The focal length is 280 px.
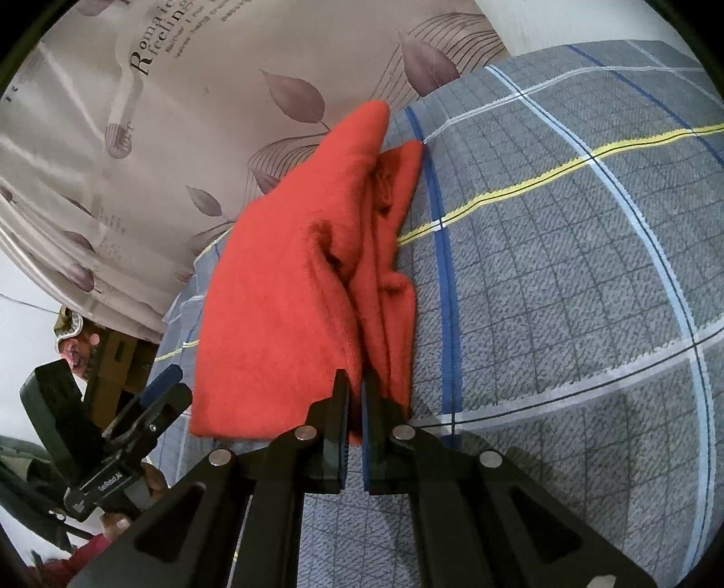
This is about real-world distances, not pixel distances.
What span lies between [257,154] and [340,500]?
1.321 feet

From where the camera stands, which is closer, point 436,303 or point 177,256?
point 436,303

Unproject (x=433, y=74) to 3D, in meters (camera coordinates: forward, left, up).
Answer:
(0.220, -0.080, 0.256)

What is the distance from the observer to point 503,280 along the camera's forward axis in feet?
0.36

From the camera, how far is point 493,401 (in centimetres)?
9.0

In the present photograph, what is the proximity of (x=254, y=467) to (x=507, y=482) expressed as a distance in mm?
70

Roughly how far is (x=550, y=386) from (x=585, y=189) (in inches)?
3.89

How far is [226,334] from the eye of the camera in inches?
7.55

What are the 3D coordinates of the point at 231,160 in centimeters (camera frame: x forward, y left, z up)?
(34.3, 19.3, 21.8)

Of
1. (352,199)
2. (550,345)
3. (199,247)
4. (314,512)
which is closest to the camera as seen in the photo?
(550,345)

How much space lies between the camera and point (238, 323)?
0.18 metres

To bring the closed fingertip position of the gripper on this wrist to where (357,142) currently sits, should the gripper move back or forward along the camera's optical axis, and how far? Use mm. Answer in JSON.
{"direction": "forward", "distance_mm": 28}

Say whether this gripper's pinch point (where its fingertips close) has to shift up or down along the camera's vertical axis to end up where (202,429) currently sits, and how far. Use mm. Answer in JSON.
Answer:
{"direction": "down", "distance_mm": 65}

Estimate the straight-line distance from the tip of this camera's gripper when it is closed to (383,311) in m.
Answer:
0.04

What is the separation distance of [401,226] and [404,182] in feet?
0.12

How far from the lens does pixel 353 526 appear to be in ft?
0.31

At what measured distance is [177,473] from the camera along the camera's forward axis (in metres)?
0.23

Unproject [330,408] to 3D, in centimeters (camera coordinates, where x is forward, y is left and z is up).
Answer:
(9.4, 1.1, -3.7)

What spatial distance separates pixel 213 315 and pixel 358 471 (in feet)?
0.57

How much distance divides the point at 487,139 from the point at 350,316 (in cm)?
15.9

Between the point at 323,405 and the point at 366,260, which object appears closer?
the point at 323,405

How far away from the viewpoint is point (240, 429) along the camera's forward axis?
15.9cm

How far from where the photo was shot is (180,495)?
4.7cm

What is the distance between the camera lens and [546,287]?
9.5cm

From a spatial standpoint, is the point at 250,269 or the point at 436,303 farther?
the point at 250,269

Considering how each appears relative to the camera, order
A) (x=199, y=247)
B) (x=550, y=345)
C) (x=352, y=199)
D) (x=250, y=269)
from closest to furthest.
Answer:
(x=550, y=345)
(x=352, y=199)
(x=250, y=269)
(x=199, y=247)

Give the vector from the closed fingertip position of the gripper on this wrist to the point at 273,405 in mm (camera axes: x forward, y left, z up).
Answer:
(14, 50, -19)
